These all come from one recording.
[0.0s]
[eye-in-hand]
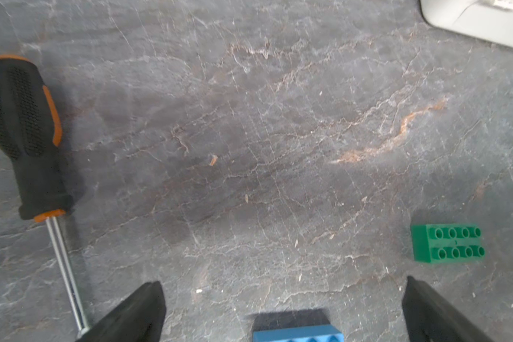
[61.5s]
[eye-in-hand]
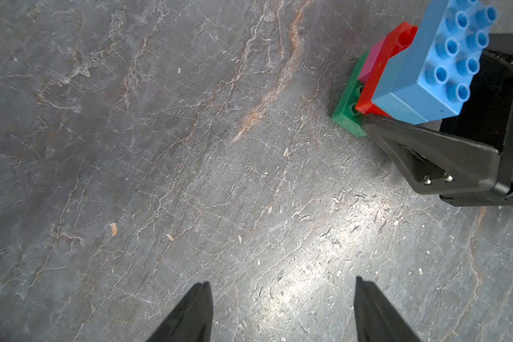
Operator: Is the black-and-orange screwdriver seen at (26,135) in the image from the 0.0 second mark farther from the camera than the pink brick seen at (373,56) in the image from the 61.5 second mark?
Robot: nope
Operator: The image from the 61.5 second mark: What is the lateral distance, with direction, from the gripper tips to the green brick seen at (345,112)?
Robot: right 5.4 cm
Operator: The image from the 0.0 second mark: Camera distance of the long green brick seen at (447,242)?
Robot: 22.6 cm
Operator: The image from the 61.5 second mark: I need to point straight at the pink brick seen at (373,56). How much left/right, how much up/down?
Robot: right 7.2 cm, then up 6.8 cm
